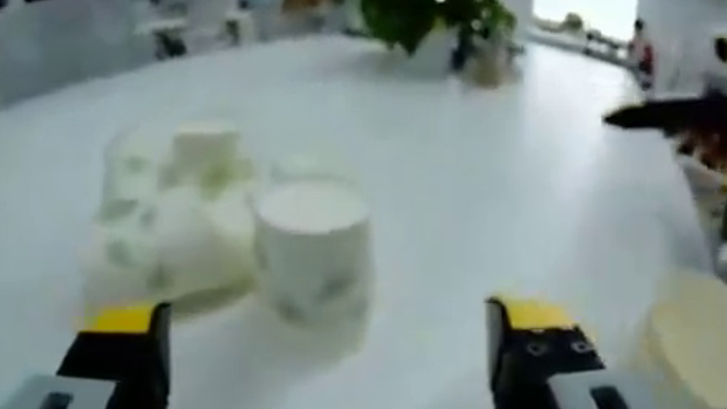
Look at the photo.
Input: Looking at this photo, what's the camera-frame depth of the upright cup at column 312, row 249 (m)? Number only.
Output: 0.136
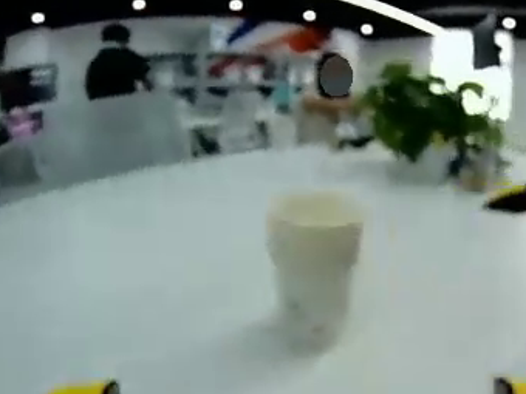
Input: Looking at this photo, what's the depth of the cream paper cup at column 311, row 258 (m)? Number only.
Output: 0.224
